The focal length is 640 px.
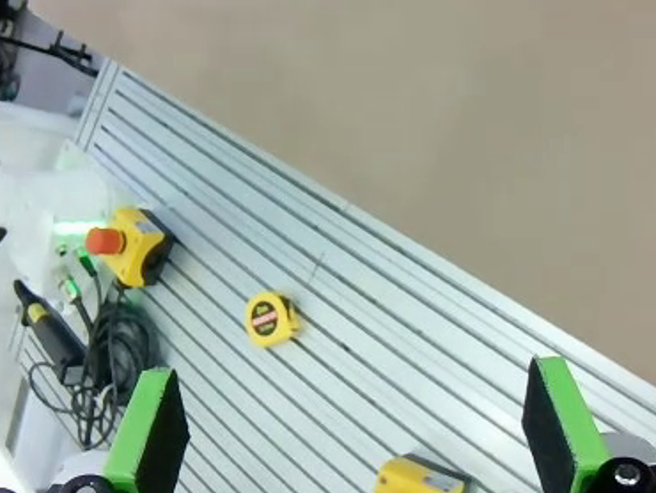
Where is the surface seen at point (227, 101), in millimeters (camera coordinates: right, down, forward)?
(-96, -136, 597)

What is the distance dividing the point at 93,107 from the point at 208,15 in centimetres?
42.3

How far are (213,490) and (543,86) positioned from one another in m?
0.632

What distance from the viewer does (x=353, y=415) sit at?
66.7 cm

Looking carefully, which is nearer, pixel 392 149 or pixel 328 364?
pixel 392 149

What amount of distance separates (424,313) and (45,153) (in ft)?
5.595

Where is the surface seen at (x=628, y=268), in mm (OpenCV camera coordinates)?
(195, 17, 389)

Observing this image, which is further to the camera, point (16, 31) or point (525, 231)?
point (16, 31)

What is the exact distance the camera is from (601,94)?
400 millimetres

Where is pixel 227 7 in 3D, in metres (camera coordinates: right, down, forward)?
(-0.101, -0.235, 0.604)

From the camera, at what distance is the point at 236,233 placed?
77.0 cm

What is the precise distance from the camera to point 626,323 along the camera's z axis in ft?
1.277

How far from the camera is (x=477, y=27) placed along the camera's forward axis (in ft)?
1.490

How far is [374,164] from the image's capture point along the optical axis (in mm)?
502

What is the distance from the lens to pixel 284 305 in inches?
27.44

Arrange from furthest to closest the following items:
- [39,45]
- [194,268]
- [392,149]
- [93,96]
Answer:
[39,45] → [93,96] → [194,268] → [392,149]

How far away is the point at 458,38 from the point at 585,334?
236mm

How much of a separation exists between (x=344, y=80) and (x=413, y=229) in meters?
0.140

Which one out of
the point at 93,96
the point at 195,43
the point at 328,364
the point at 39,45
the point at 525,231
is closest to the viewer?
the point at 525,231

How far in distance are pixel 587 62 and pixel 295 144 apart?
0.254 m

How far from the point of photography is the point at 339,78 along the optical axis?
524 millimetres

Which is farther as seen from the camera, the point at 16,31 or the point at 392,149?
the point at 16,31

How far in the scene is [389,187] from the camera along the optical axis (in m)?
0.496
